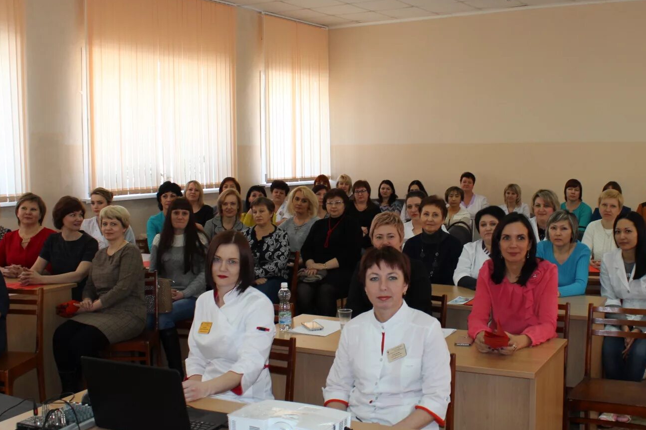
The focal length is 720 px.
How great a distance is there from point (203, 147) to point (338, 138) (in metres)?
2.89

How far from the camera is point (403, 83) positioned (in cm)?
1094

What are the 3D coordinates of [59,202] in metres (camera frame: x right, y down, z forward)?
(-2.00, -0.10, 5.57)

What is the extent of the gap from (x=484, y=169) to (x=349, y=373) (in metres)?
7.85

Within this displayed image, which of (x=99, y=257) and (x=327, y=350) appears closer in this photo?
(x=327, y=350)

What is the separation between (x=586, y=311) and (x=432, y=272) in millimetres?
1342

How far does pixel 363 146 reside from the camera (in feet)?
37.5

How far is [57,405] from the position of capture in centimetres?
260

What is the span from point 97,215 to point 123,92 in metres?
1.90

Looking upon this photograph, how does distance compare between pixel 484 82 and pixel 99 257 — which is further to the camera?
pixel 484 82

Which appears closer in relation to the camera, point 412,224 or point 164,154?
point 412,224

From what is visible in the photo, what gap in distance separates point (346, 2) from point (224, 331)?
7.39 m

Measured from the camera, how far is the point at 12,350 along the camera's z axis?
16.1ft

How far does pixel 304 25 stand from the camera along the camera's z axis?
36.3 feet

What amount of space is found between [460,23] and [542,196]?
4.67m

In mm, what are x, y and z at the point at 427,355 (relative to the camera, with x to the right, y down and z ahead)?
(405, 545, 2759)

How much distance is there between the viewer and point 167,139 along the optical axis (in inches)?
353

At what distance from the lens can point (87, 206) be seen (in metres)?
8.22

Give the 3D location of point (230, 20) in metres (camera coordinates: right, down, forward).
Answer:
(-1.24, -2.63, 9.75)

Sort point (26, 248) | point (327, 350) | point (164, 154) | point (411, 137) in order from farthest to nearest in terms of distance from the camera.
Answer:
point (411, 137), point (164, 154), point (26, 248), point (327, 350)

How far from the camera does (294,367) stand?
309cm

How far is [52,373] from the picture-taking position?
4950mm

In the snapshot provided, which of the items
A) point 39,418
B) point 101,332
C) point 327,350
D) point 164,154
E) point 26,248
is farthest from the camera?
point 164,154
